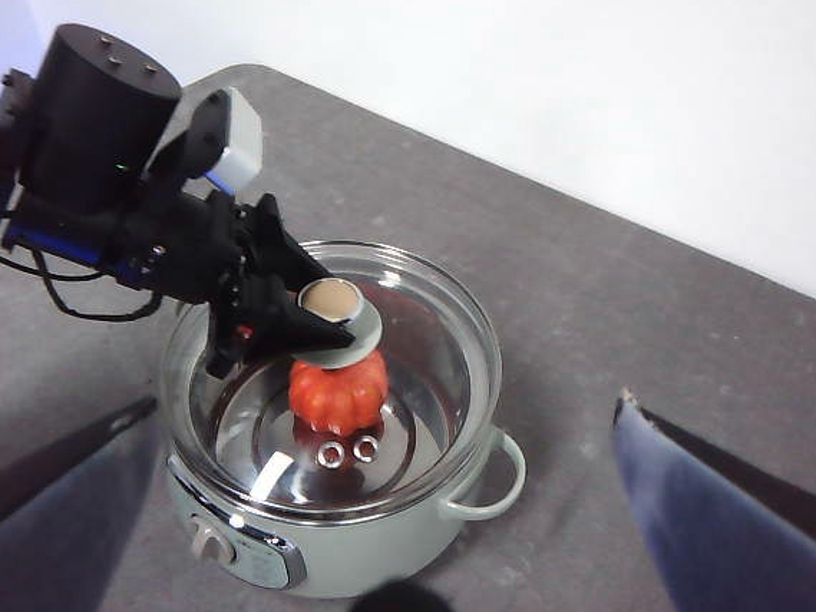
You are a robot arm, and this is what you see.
what move, relative to the hand itself, reaches the pot seen at 393,552
In m, please. 0.003 m to the right, then 0.247 m down, then 0.224 m forward
Sideways adjustment for the orange pumpkin seen at 339,394, in m? 0.038 m to the left
